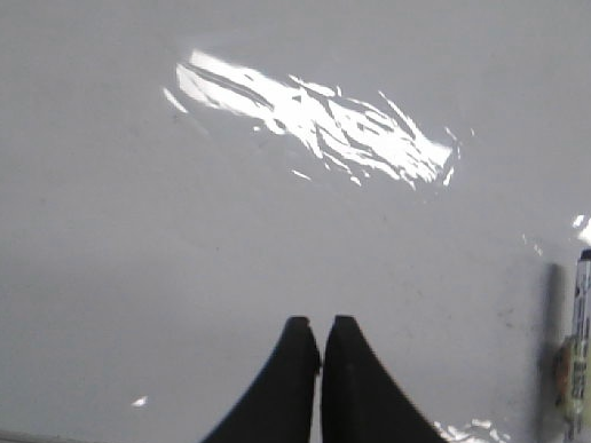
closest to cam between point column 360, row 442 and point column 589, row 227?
point column 360, row 442
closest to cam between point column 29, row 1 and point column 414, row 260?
point column 29, row 1
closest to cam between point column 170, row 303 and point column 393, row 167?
point column 170, row 303
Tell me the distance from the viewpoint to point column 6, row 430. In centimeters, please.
20.0
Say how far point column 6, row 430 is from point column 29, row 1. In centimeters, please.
16.0
